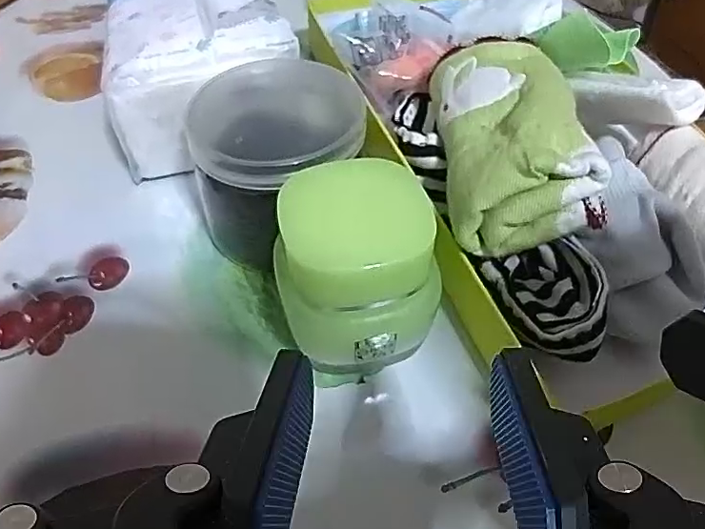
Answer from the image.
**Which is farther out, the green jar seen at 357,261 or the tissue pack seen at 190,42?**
It's the tissue pack.

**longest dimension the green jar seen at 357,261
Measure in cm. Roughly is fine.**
Roughly 8 centimetres at its longest.

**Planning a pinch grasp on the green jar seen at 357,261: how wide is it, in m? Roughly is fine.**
The green jar seen at 357,261: about 0.05 metres.

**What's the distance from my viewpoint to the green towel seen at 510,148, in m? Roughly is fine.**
Roughly 0.19 metres from the viewpoint.

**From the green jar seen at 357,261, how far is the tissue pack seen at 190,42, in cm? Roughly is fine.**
About 13 centimetres apart.

